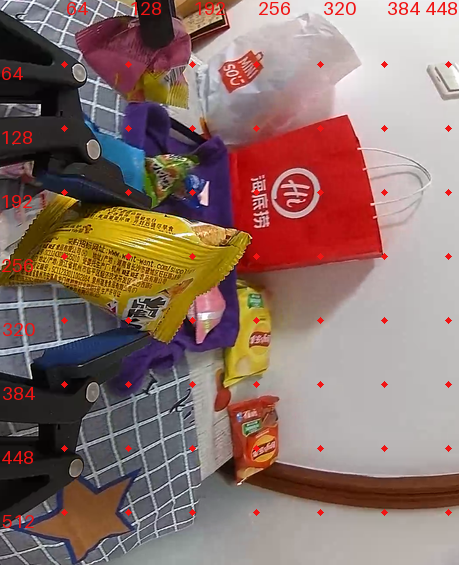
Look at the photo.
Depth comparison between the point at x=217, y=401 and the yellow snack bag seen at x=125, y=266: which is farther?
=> point at x=217, y=401
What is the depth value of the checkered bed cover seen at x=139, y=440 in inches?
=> 11.7
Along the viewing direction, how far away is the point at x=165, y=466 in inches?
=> 12.8
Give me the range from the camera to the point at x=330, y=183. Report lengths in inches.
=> 14.5
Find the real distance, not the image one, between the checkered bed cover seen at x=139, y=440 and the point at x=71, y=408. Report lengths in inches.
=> 11.8
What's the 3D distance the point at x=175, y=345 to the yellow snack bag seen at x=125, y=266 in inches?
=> 10.1
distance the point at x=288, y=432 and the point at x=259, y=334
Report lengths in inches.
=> 10.0
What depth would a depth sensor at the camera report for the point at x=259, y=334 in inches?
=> 19.6
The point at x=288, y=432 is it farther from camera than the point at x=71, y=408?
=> yes
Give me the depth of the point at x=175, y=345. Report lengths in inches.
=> 12.7
